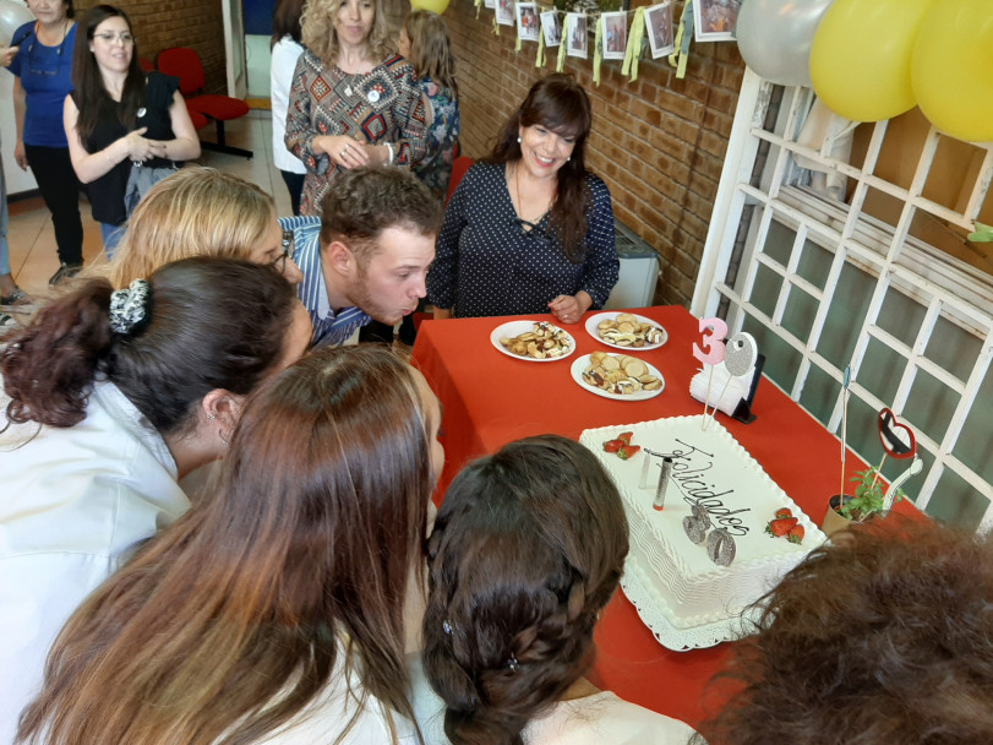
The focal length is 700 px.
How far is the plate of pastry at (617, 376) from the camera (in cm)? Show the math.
Opposite edges: (571, 367), (665, 386)
True span ≈ 25.7 cm
Span in pixels = sqrt((665 - 571)^2 + (386 - 367)^2) = 96 px
Depth = focal length * true span / span in pixels = 700 * 25.7 / 96 = 187.4 cm
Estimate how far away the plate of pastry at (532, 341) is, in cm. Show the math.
Opposite edges: (490, 341), (575, 341)
True span ≈ 24.3 cm
Span in pixels = 575 - 490 = 85 px
Depth = focal length * true span / span in pixels = 700 * 24.3 / 85 = 200.1 cm
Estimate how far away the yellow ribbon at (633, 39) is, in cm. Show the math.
Opposite edges: (642, 6), (629, 81)
True span ≈ 29.6 cm
Span in pixels = sqrt((642 - 629)^2 + (81 - 6)^2) = 76 px
Depth = focal length * true span / span in pixels = 700 * 29.6 / 76 = 272.6 cm
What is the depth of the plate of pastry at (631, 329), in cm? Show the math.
Opposite edges: (585, 326), (667, 335)
True span ≈ 24.8 cm
Span in pixels = sqrt((667 - 585)^2 + (335 - 326)^2) = 82 px
Depth = focal length * true span / span in pixels = 700 * 24.8 / 82 = 211.7 cm
